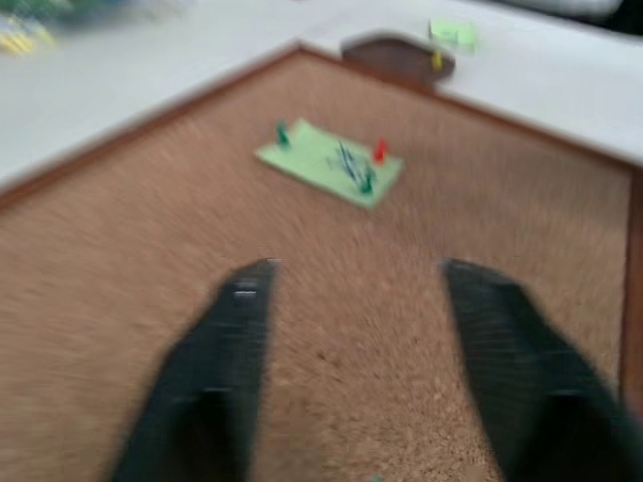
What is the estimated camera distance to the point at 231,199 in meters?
0.20

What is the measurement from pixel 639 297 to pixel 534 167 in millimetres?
104

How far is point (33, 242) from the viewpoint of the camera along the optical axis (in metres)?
0.17

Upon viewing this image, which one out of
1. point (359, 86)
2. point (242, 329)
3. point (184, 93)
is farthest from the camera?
point (359, 86)

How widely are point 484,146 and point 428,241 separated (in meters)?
0.11

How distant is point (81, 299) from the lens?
154 millimetres

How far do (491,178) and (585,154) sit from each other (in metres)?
0.08

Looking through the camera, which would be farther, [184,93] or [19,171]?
[184,93]

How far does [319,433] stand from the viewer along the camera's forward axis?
12.9 cm

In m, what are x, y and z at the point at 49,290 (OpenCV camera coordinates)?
(-0.108, 0.020, 0.155)

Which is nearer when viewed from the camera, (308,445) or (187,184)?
(308,445)

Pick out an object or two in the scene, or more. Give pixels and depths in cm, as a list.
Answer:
- dark brown tray [397,56]: 36.8 cm

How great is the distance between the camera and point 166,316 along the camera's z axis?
153mm

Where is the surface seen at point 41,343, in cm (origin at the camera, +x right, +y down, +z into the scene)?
(-10.0, 3.7, 14.0)

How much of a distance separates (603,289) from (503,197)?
0.07 metres

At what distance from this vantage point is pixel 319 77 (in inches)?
12.43

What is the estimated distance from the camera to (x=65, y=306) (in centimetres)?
15.1

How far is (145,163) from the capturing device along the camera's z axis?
0.21 metres
